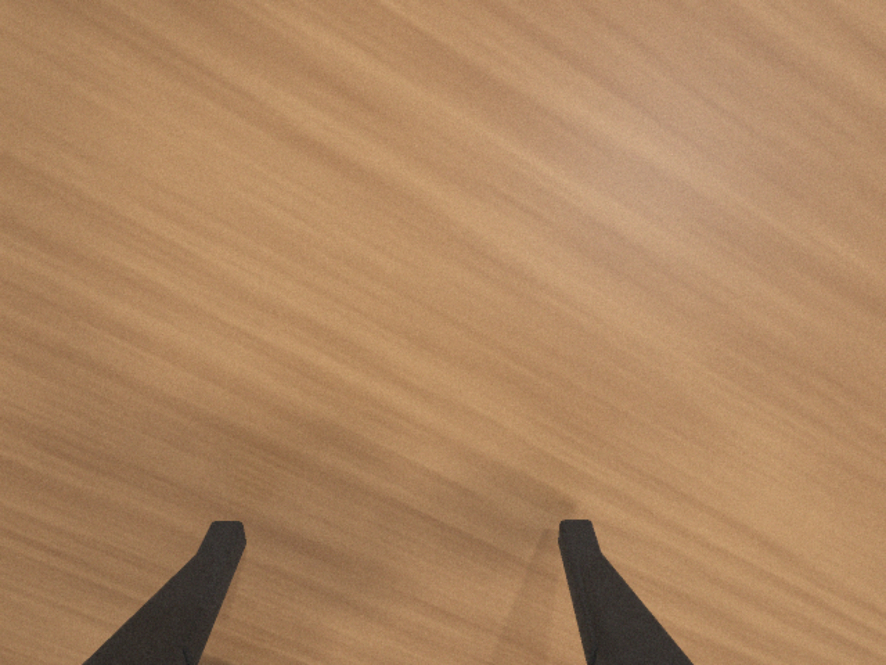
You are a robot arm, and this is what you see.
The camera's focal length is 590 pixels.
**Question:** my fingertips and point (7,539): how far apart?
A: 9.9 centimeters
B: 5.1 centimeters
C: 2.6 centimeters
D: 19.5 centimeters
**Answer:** A

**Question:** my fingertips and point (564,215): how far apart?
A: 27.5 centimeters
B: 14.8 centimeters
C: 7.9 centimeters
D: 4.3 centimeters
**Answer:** C

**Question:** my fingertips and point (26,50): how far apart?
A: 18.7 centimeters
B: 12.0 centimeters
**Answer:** B

